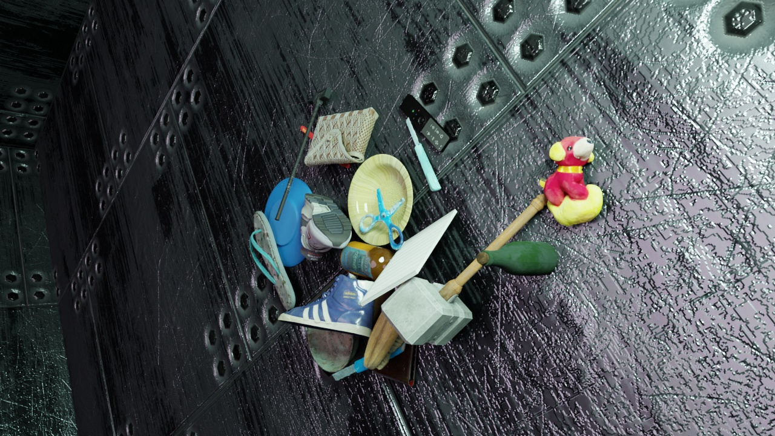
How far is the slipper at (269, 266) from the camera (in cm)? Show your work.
Opposite edges: (255, 212), (290, 309)
Actual span across the line of sight: about 25.8 cm
Apparent span = sqrt((290 - 255)^2 + (309 - 212)^2) = 103 px
Focal length: about 560 px
Distance = focal length * actual span / apparent span = 560 * 25.8 / 103 = 140.3 cm
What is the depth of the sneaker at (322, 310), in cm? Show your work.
Opposite edges: (280, 315), (371, 331)
Actual span across the line of sight: about 19.2 cm
Apparent span = sqrt((371 - 280)^2 + (331 - 315)^2) = 92 px
Distance = focal length * actual span / apparent span = 560 * 19.2 / 92 = 116.9 cm
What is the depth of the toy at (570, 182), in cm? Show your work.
Opposite edges: (572, 136), (572, 225)
Actual span across the line of sight: about 13.7 cm
Apparent span = 225 - 136 = 89 px
Distance = focal length * actual span / apparent span = 560 * 13.7 / 89 = 86.2 cm
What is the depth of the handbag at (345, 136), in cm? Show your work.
Opposite edges: (305, 163), (377, 112)
Actual span across the line of sight: about 19.5 cm
Apparent span = sqrt((377 - 305)^2 + (163 - 112)^2) = 88 px
Distance = focal length * actual span / apparent span = 560 * 19.5 / 88 = 124.1 cm
